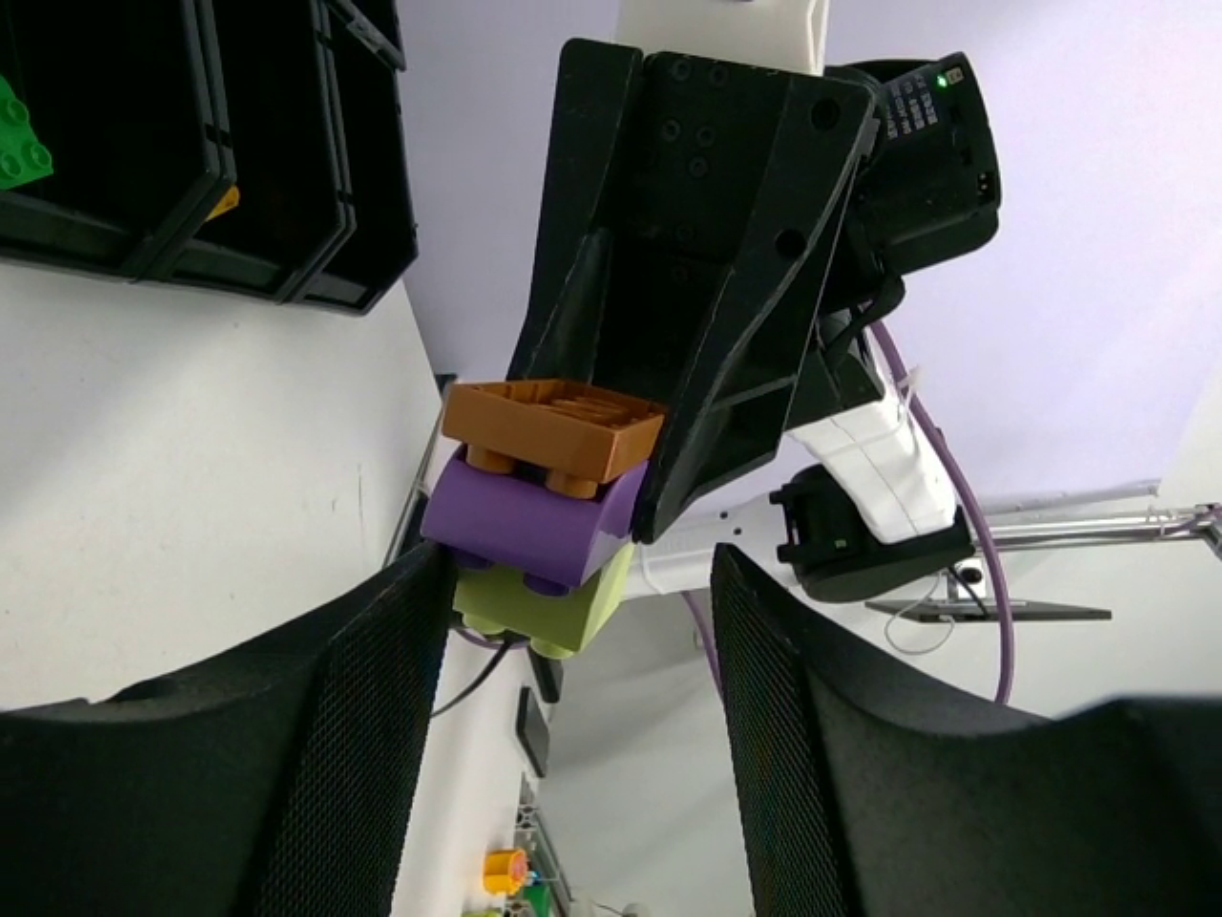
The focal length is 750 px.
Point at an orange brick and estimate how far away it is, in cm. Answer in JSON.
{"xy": [550, 428], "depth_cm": 12.6}
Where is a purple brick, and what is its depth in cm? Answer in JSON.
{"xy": [520, 520], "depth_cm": 12.7}
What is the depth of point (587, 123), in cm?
18.5
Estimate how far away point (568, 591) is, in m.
0.130
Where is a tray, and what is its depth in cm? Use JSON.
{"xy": [287, 172], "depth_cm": 43.3}
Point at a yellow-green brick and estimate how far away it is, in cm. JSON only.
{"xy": [535, 602], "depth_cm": 14.1}
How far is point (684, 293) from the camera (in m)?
0.206
